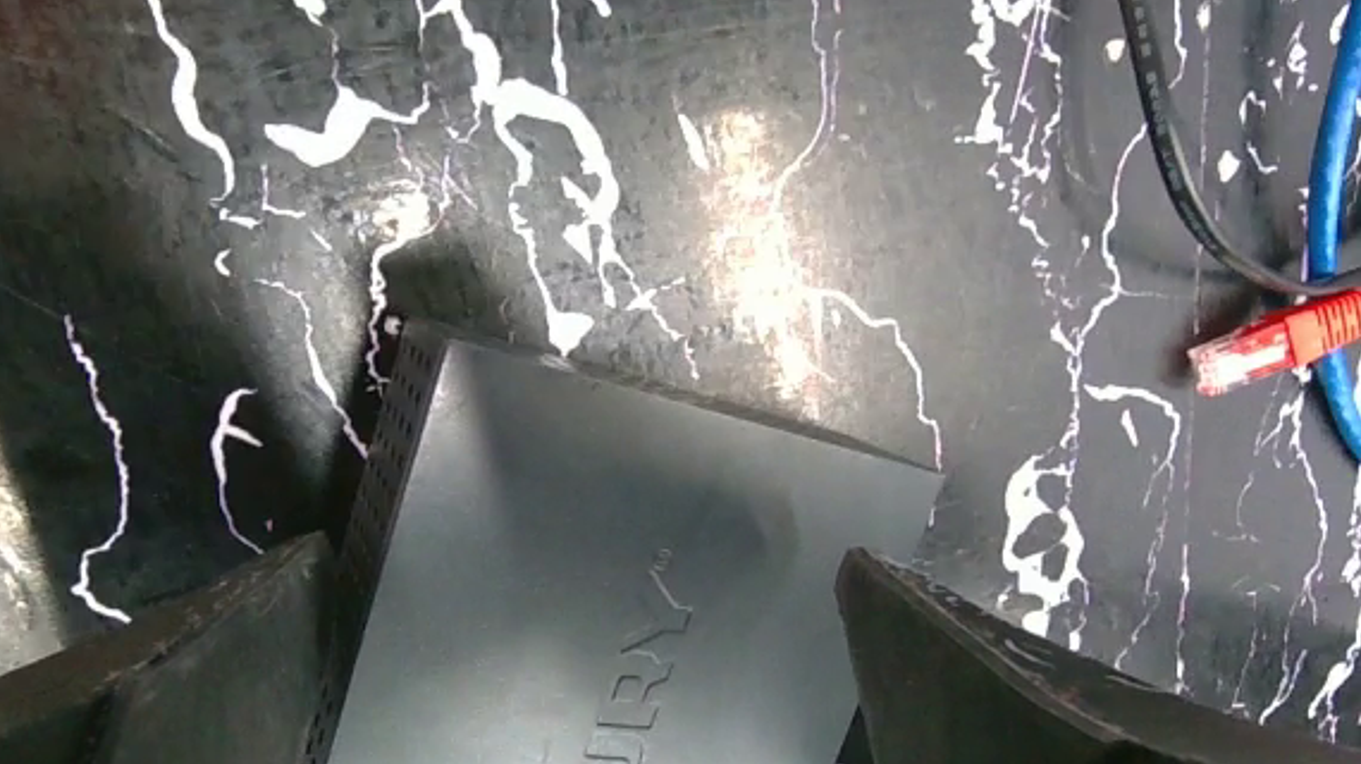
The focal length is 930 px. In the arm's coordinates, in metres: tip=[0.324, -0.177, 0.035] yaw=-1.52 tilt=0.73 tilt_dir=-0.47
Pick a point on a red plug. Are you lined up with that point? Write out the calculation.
Red plug: pixel (1288, 337)
Going straight down, the gripper lands at: (593, 568)
Offset right in the picture: about 0.187 m
Offset up in the picture: about 0.029 m
Picture right, in the arm's axes = (cos(yaw), sin(yaw)) = (cos(-1.52), sin(-1.52)) = (0.051, -0.999)
Picture up, in the arm's axes = (-sin(yaw), cos(yaw)) = (0.999, 0.051)
Move = offset right * picture right + offset up * picture up = 0.187 * (0.051, -0.999) + 0.029 * (0.999, 0.051) = (0.039, -0.185) m
New position = tip + move = (0.324, -0.177) + (0.039, -0.185) = (0.363, -0.362) m
Distance to move = sqrt(0.039^2 + (-0.185)^2) = 0.189 m
Lined up (within 0.02 m)? 0.189 >= 0.02, so no
